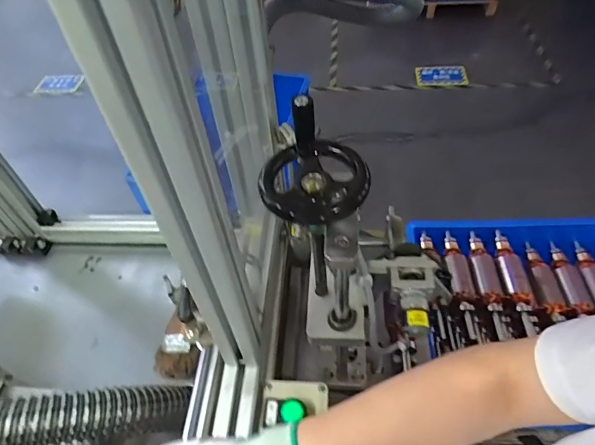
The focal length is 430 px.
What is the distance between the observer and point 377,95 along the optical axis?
2.514m

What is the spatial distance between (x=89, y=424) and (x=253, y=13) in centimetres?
46.8

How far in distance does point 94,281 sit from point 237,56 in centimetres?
47.0

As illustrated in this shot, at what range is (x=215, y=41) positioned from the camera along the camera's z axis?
1.538 ft

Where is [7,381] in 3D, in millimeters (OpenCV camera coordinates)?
(-368, 202, 544)

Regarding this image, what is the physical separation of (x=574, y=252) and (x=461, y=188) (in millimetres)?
1285

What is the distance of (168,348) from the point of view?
2.041 ft

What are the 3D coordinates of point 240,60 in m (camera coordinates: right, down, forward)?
(-0.065, -0.185, 0.488)

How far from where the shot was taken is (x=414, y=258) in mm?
527

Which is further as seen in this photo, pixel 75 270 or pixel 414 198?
pixel 414 198

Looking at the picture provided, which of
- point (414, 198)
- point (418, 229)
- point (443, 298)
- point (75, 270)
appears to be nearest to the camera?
point (443, 298)

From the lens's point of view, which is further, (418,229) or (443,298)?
(418,229)

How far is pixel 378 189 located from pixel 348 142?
0.300 m

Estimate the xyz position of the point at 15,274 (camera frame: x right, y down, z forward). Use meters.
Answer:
(-0.488, 0.090, 0.743)

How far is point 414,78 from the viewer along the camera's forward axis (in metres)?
2.446

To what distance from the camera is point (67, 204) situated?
75.7 cm

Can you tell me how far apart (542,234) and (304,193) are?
2.091 ft

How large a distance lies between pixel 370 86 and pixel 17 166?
6.764 feet

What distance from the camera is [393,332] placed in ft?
1.865

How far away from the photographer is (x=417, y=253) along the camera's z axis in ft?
1.776

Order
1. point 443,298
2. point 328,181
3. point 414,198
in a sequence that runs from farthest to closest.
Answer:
point 414,198 → point 443,298 → point 328,181

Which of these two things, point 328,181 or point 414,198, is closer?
point 328,181

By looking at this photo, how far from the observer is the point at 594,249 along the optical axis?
80.9 cm
